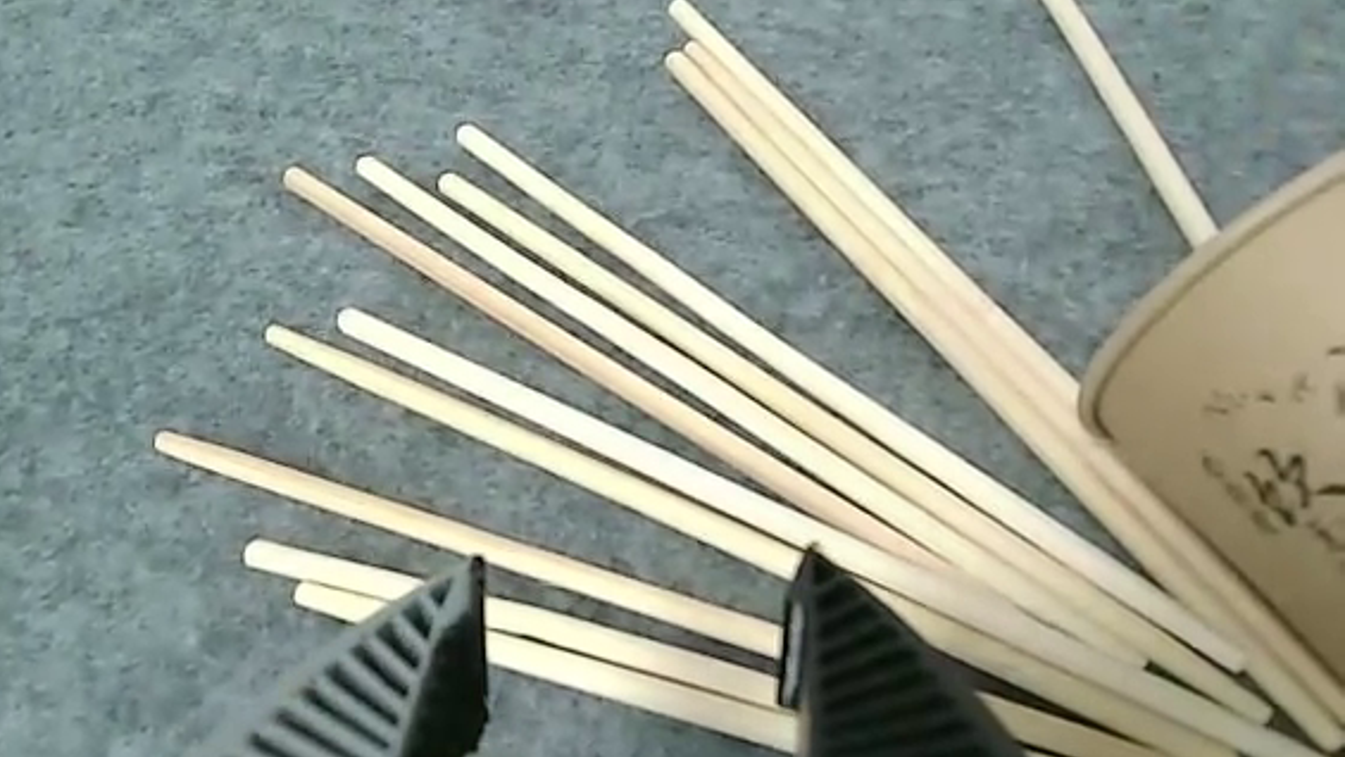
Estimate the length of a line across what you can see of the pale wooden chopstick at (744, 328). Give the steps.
Real size ≈ 19.1 cm
Opposite edges: (457, 135), (1242, 665)
Size in pixels = √((1242 − 457)² + (665 − 135)²) = 947 px
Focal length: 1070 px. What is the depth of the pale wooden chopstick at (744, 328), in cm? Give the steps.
Distance = focal length × real size ÷ size in pixels = 1070 × 19.1 ÷ 947 = 21.6 cm
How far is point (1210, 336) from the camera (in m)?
0.147
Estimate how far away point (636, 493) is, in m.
0.199
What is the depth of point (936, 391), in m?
0.206
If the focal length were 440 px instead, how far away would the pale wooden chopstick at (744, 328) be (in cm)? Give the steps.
Distance = focal length × real size ÷ size in pixels = 440 × 19.1 ÷ 947 = 8.9 cm
